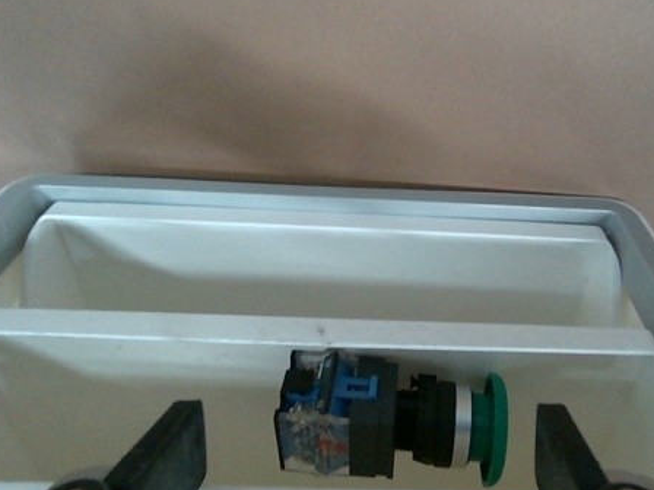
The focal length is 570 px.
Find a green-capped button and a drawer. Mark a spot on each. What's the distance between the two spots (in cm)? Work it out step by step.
Green-capped button: at (393, 422), depth ≈ 18.6 cm
Drawer: at (330, 304), depth ≈ 27.1 cm
Difference in the image plane ≈ 4.2 cm
Depth difference = 27.1 - 18.6 = 8.5 cm
Total distance = sqrt(difference in the image plane^2 + depth difference^2) = sqrt(4.2^2 + 8.5^2) = 9.5 cm
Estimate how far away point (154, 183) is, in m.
0.255
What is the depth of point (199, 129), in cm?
25.1
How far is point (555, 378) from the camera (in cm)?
20.2
